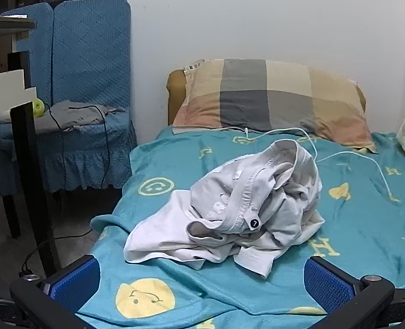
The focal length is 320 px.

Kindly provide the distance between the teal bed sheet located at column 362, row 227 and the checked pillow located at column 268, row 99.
0.708 meters
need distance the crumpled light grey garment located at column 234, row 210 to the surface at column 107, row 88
1.151 meters
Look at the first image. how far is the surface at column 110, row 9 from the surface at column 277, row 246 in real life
1.301 meters
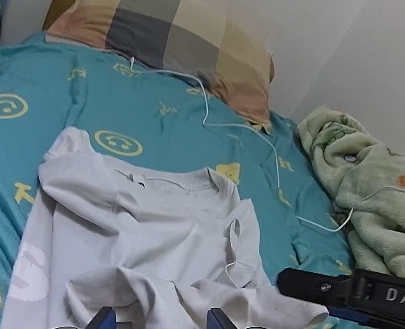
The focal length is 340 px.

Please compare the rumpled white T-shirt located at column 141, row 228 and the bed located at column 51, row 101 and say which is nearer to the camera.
the rumpled white T-shirt
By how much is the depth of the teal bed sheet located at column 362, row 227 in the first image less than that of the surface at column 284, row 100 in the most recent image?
1.035 meters
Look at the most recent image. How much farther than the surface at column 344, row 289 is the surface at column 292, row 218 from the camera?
0.449 meters
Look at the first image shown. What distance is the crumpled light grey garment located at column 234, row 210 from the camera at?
0.395 meters
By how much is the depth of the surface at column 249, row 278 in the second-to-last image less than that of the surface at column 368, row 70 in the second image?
0.862 meters
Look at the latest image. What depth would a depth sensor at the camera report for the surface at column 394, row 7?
1.174 meters
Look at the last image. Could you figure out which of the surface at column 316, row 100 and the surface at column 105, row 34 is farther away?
the surface at column 316, row 100
